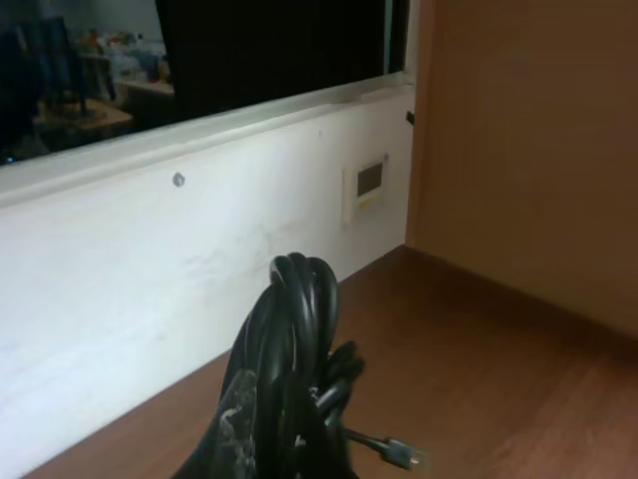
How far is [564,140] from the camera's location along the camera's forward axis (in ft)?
2.53

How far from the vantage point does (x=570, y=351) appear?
770 mm

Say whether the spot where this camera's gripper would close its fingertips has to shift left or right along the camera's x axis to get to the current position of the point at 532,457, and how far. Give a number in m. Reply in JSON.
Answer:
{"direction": "right", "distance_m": 0.289}

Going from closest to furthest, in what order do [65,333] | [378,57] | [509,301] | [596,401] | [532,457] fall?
[65,333] → [532,457] → [596,401] → [509,301] → [378,57]

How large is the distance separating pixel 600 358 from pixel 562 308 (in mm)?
137

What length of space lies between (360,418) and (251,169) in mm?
409

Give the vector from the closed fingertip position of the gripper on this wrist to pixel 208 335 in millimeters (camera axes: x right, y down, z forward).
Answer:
(-177, 127, 614)

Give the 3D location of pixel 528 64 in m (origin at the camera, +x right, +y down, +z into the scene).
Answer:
(0.352, -0.297, 0.764)

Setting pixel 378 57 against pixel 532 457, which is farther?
pixel 378 57

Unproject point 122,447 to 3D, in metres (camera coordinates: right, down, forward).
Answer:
(-0.279, 0.296, 0.584)

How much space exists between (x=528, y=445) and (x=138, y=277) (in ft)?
1.90

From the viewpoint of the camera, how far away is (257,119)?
660 mm

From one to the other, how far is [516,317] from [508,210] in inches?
8.14

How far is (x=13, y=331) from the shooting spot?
0.47 meters

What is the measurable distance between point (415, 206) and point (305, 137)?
0.41 metres

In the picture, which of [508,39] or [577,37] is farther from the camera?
[508,39]

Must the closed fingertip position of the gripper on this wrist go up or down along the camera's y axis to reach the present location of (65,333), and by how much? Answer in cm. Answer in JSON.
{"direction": "down", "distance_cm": 8.6}

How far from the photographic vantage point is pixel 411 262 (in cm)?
103.0

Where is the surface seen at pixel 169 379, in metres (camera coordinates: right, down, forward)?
(-0.243, 0.227, 0.677)

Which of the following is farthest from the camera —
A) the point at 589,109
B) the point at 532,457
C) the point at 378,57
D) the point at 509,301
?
the point at 378,57

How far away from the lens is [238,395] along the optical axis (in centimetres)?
7.7

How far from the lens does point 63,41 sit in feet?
1.98

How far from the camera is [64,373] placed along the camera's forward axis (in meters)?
0.54

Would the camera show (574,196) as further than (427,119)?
No

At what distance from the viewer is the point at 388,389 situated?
0.69 m

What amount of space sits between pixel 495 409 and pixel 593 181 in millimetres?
411

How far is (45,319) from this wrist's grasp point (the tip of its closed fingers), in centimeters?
52.2
